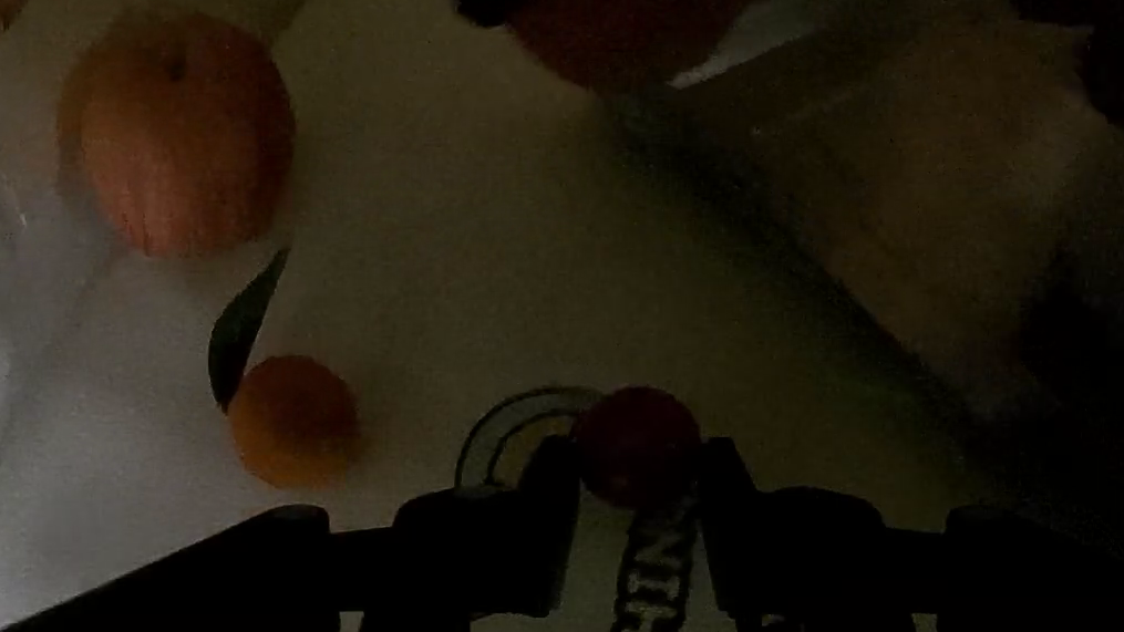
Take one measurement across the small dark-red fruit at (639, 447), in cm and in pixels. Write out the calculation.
True span: about 2.3 cm
Edge pixels: (622, 389), (656, 506)
Span in the image = sqrt((656 - 622)^2 + (506 - 389)^2) = 122 px
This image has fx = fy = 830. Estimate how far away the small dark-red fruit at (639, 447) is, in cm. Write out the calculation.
Depth = focal length * true span / span in the image = 830 * 2.3 / 122 = 15.6 cm
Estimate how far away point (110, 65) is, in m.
0.184
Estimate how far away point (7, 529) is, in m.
0.152
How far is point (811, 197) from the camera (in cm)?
24.6
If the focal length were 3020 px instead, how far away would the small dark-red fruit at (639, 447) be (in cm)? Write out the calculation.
Depth = focal length * true span / span in the image = 3020 * 2.3 / 122 = 56.9 cm
